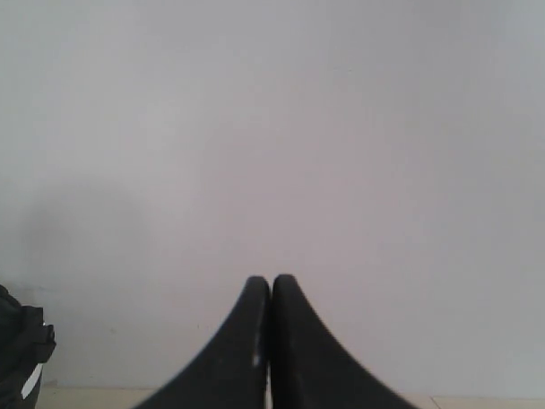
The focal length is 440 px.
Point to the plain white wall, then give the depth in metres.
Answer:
(348,127), 0.612 metres

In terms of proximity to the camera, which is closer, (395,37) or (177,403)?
(177,403)

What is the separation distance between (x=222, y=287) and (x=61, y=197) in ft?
0.852

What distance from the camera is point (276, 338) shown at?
0.319 ft

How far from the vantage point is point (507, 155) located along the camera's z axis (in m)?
0.634

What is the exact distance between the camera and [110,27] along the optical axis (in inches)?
22.34

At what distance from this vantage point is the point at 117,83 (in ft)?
1.913

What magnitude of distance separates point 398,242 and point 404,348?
0.174 metres

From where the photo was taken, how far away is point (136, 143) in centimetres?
60.4

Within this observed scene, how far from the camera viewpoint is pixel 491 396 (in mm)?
728

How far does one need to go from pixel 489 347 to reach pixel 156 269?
52.7 cm

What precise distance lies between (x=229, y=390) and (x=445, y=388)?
75.8 cm

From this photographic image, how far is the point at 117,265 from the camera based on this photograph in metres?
0.647

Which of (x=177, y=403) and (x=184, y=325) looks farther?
(x=184, y=325)

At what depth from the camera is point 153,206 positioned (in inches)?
24.65

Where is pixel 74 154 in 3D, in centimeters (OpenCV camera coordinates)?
(-26.9, -6.8, 60.6)

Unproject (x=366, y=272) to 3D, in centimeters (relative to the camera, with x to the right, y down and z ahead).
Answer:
(14.0, 10.1, 66.5)
